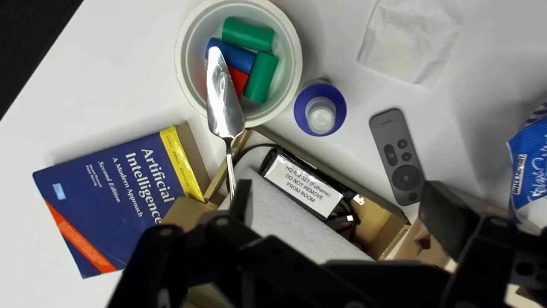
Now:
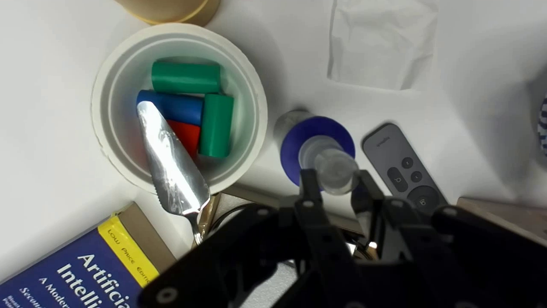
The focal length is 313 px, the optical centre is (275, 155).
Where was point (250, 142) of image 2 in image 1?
[282, 96]
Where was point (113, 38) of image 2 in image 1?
out of view
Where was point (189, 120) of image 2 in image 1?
[242, 68]
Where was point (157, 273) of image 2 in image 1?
[193, 176]
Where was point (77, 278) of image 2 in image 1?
[137, 164]
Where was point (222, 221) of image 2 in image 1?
[248, 151]
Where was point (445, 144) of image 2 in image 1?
[438, 137]
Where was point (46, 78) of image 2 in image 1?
[144, 12]
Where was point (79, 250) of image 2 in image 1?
[144, 145]
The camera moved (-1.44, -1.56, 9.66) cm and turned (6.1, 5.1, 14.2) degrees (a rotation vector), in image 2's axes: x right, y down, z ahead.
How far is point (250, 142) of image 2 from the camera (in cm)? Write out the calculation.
Same point in image 1: (282, 96)
Lens distortion: small
Corrected for the turn = (282, 96) rotated by (-6.1, -5.1, -14.2) degrees = (244, 133)
Shift in y = 133 - 142 = -9 px, too small to triangulate
Depth ~ 29.4 cm
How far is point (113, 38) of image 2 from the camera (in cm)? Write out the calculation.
Same point in image 1: out of view, so can't triangulate
Depth ~ 31.8 cm
